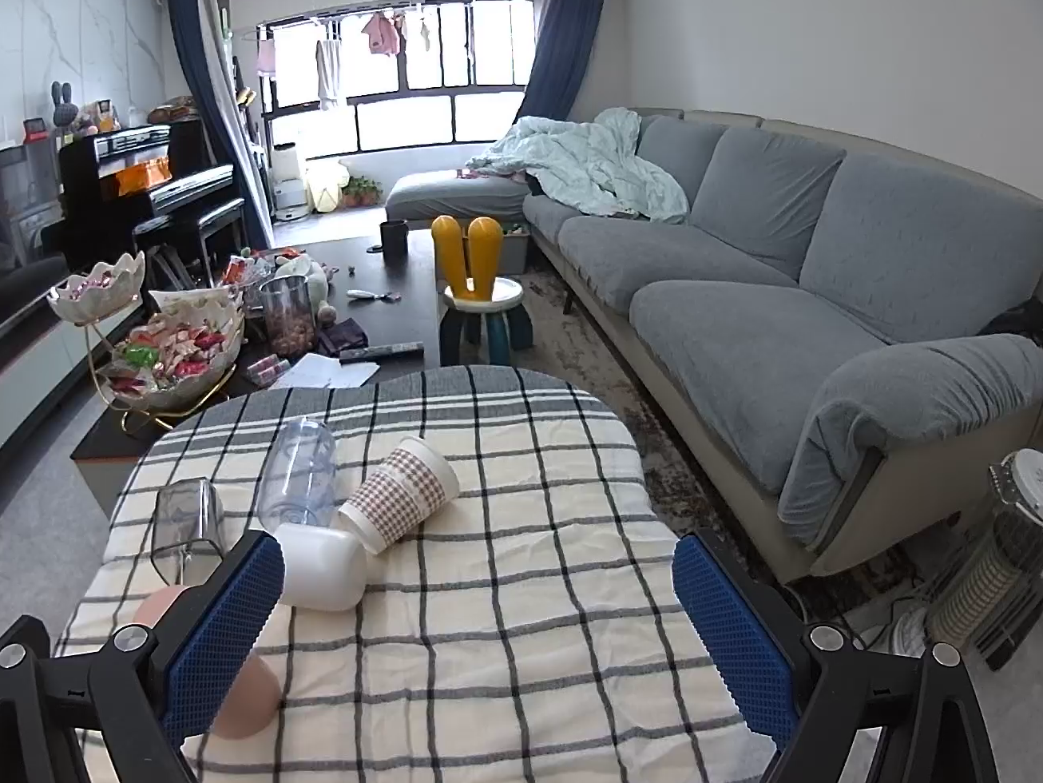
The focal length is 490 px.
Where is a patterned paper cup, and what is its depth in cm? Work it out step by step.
Location: (414, 479)
Endpoints: (376, 466), (420, 523)
Size in the image = √((420 − 376)² + (523 − 466)²) = 72 px
Actual size ≈ 6.0 cm
Distance from the camera = focal length × actual size / size in the image = 490 × 6.0 / 72 = 40.8 cm
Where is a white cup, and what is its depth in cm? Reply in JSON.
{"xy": [326, 562], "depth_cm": 33.0}
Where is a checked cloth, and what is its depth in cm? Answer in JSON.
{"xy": [521, 710], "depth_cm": 28.0}
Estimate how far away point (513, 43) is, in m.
3.734
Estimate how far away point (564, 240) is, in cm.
170.0
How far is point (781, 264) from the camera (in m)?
1.331
